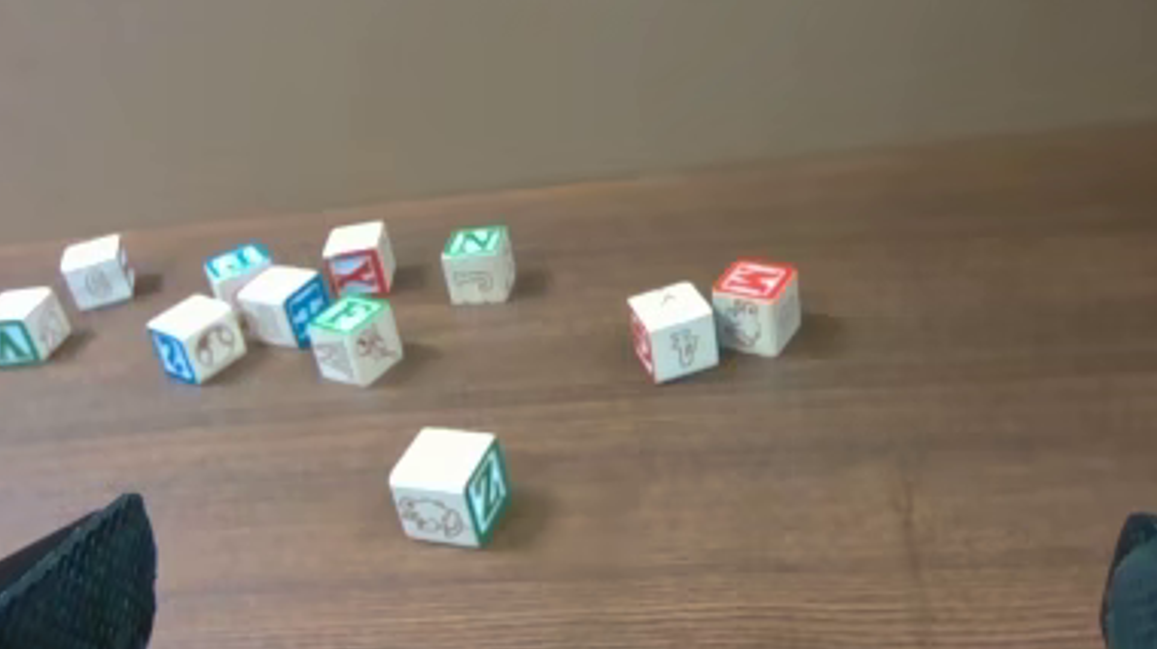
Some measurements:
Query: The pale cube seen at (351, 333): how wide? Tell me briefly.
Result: About 1.5 in, judging by the image.
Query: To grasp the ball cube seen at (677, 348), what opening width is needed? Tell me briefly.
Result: 1.5 in or so.
